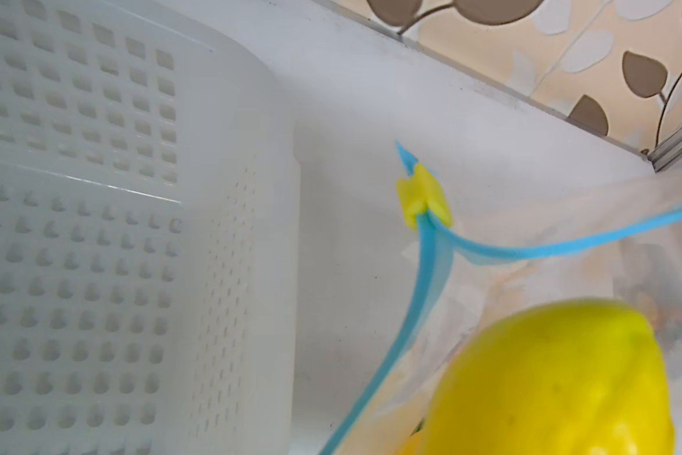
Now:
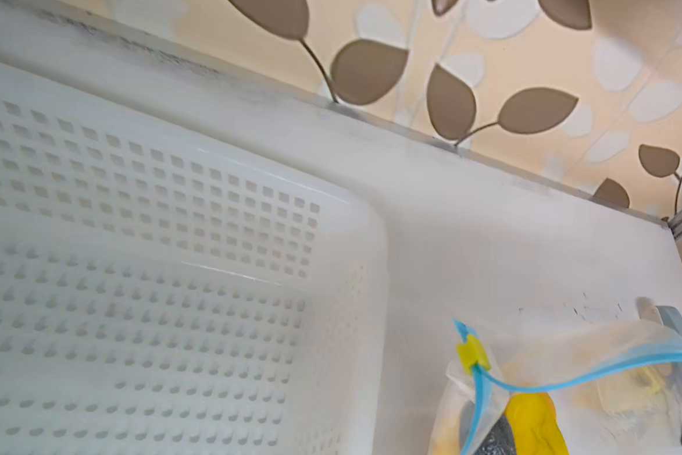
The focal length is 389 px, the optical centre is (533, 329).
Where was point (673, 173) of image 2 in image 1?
[658, 93]
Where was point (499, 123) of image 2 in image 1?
[454, 5]
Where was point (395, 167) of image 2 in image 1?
[316, 47]
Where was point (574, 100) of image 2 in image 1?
out of view
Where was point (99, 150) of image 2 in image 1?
out of view
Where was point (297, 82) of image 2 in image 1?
out of view
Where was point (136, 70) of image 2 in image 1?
out of view
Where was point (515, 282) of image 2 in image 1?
[480, 209]
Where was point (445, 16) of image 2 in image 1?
out of view
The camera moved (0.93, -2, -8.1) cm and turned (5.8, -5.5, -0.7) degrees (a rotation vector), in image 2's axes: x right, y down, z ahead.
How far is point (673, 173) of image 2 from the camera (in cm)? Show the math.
Match in image 1: (658, 93)
Lens distortion: small, but non-square pixels can throw off triangulation
Depth: about 72.5 cm
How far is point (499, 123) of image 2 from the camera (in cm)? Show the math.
Match in image 1: (454, 5)
Lens distortion: small, but non-square pixels can throw off triangulation
Depth: about 56.4 cm
